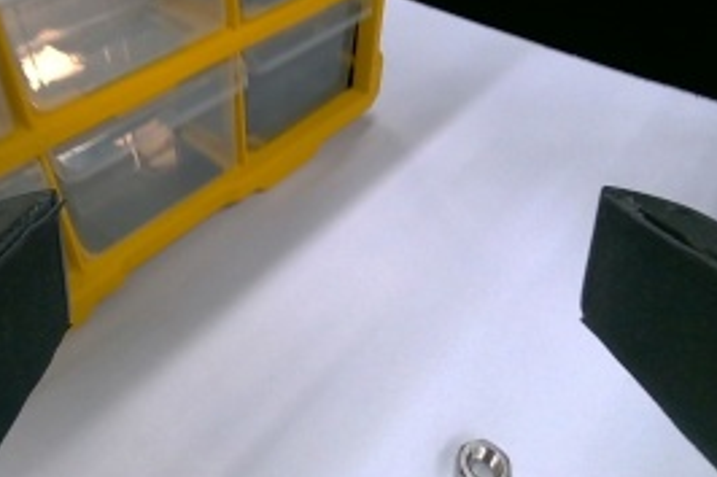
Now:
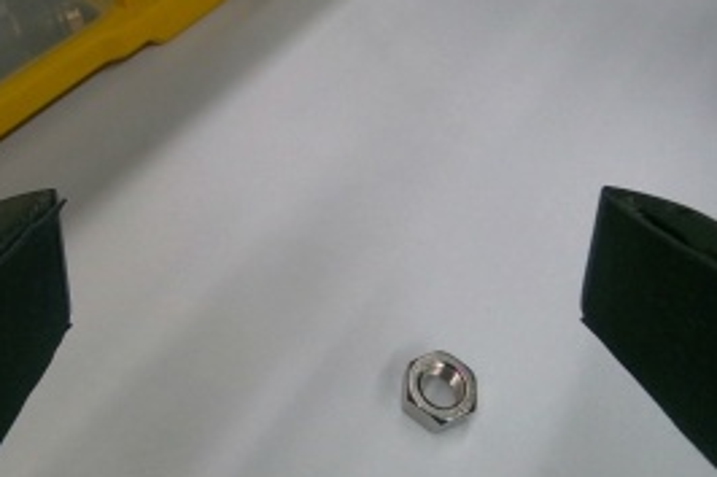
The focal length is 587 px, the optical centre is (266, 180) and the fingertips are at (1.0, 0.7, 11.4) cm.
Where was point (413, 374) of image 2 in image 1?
[463, 455]
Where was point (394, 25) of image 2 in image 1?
[443, 185]
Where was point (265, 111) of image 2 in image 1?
[345, 249]
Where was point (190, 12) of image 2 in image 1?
[286, 167]
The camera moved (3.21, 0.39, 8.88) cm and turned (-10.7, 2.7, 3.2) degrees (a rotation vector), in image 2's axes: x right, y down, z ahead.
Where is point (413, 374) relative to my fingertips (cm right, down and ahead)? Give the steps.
In image 1: (463, 455)
Lens distortion: small
Corrected for the turn = (463, 455) rotated by (10.7, -2.7, -3.2) degrees = (432, 318)
Disparity in y = 318 - 374 = -56 px
Pixels from centre = 318 - 180 = 138 px
Depth = (focal length * move down - pixels from centre * move ahead) / disparity = (587 * 0.39 - 138 * 8.88) / (-56) = (228.93 - 1225.44) / (-56) = -996.51 / (-56) = 17.8 cm
Right of the camera = (x - centre x) * depth / focal length = (413 - 266) * 17.8 / 587 = 4.5 cm
Down from the camera = (y - centre y) * depth / focal length = (374 - 180) * 17.8 / 587 = 5.9 cm
From the fingertips = (right, down, depth) - fingertips = (4.5, 5.9, 17.8) - (1.0, 0.7, 11.4) = (3.5, 5.2, 6.4) cm
Between the fingers? no
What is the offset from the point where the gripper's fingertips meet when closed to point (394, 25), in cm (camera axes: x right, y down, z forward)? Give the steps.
In image 1: (443, 185)
Lens distortion: small
Corrected for the turn = (443, 185) rotated by (10.7, -2.7, -3.2) degrees = (413, 66)
Disparity in y = 66 - 25 = 41 px
Pixels from centre = 66 - 180 = -114 px
Depth = (focal length * move down - pixels from centre * move ahead) / disparity = (587 * 0.39 - (-114) * 8.88) / 41 = (228.93 - (-1012.32)) / 41 = 1241.25 / 41 = 30.3 cm
Right of the camera = (x - centre x) * depth / focal length = (394 - 266) * 30.3 / 587 = 6.6 cm
Down from the camera = (y - centre y) * depth / focal length = (25 - 180) * 30.3 / 587 = -8.0 cm
From the fingertips = (right, down, depth) - fingertips = (6.6, -8.0, 30.3) - (1.0, 0.7, 11.4) = (5.6, -8.7, 18.9) cm
Between the fingers? no
